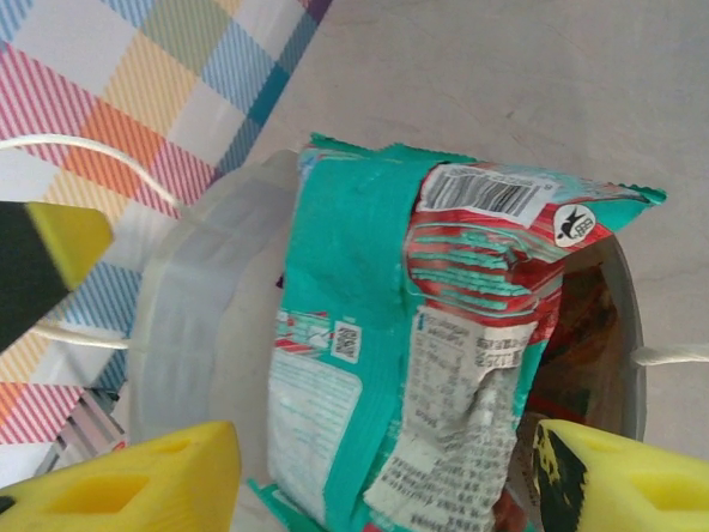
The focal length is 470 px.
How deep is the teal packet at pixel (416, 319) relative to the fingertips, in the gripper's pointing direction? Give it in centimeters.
Along the tool axis, the teal packet at pixel (416, 319) sits beyond the tool tip by 4 centimeters.

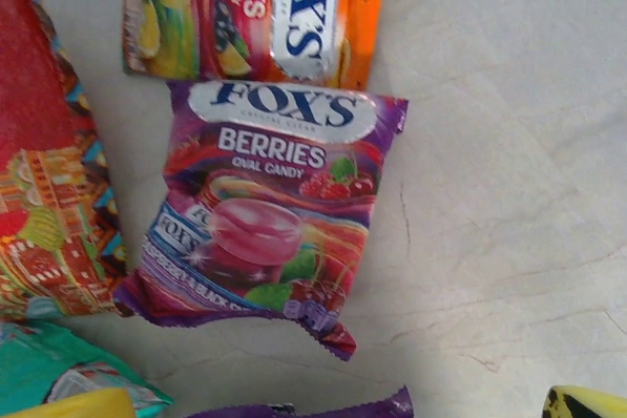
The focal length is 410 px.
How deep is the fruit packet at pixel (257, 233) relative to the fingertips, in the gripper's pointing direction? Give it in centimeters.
Along the tool axis, the fruit packet at pixel (257, 233) sits beyond the tool tip by 11 centimeters.

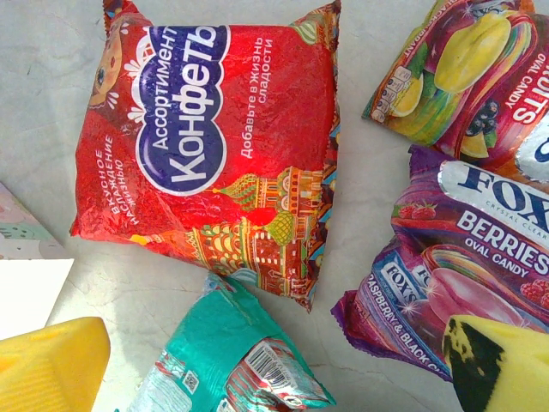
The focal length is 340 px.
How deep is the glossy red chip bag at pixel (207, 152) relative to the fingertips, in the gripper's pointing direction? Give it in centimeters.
Along the tool axis, the glossy red chip bag at pixel (207, 152) sits beyond the tool tip by 15 centimeters.

